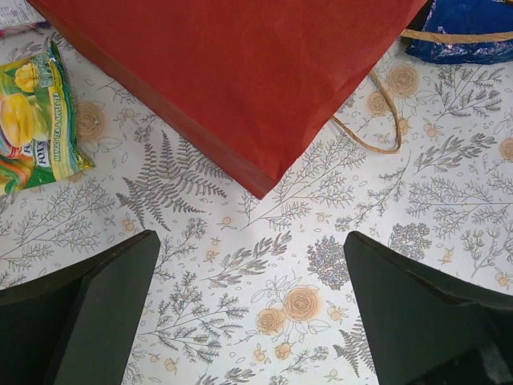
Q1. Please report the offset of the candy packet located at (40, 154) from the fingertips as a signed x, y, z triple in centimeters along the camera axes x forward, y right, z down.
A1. 15.8, -21.3, -6.1

